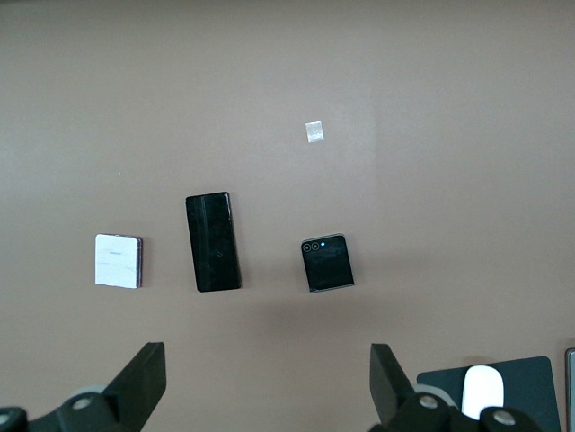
- the small black phone located at [328, 263] width across: 7.0 centimeters
- the slab camera range: 56.0 centimeters
- the lilac-white phone located at [119, 261] aperture needed: 7.9 centimeters
- the small black phone located at [328, 263] distance to camera: 54.8 centimeters
